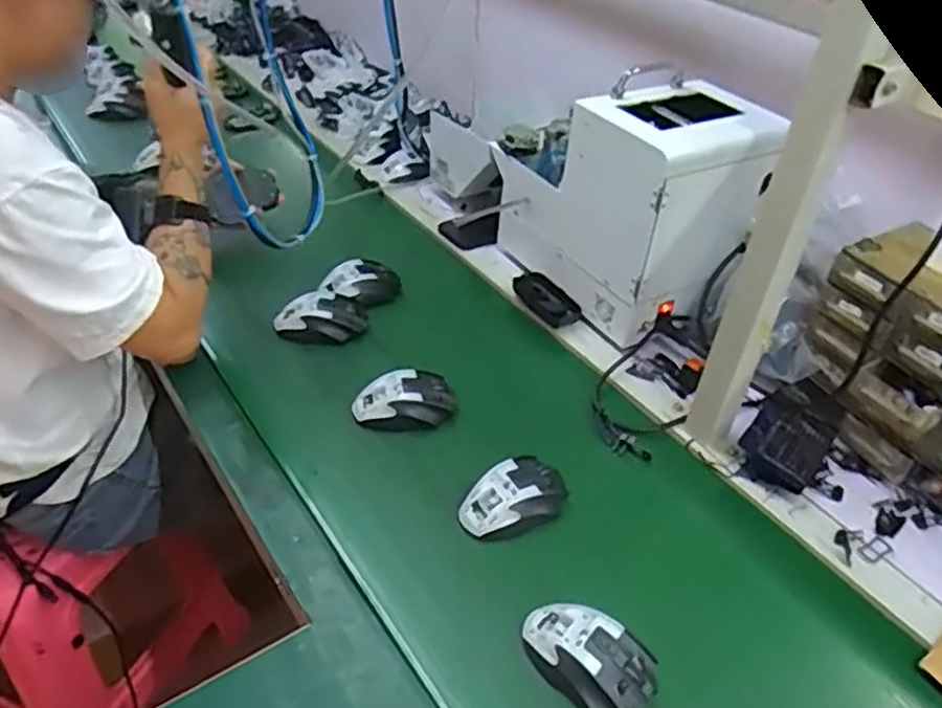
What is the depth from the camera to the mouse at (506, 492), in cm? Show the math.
Opposite edges: (458, 521), (561, 475)
Actual span across the line of sight: about 11.5 cm
Apparent span = sqrt((561 - 458)^2 + (521 - 475)^2) = 113 px
Focal length: about 750 px
Distance from the camera = focal length * actual span / apparent span = 750 * 11.5 / 113 = 76.3 cm
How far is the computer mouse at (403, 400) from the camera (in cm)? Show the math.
Opposite edges: (350, 407), (456, 398)
Actual span across the line of sight: about 12.4 cm
Apparent span = sqrt((456 - 350)^2 + (407 - 398)^2) = 106 px
Distance from the camera = focal length * actual span / apparent span = 750 * 12.4 / 106 = 87.7 cm
